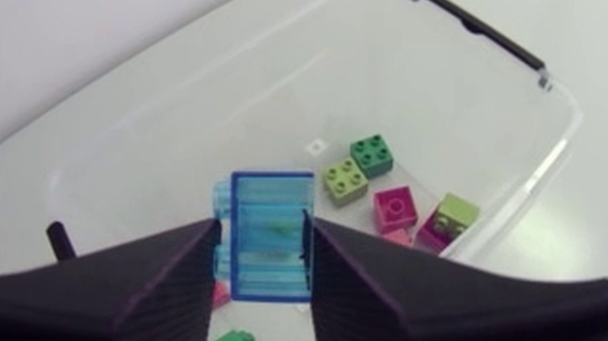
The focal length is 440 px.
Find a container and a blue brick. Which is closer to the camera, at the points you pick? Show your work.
Container: at (241, 56), depth: about 27.5 cm
Blue brick: at (270, 236), depth: about 10.8 cm
Compare the depths: 10.8 < 27.5
Answer: blue brick
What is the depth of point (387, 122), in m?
0.40
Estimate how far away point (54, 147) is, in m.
0.49
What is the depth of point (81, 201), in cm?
25.1
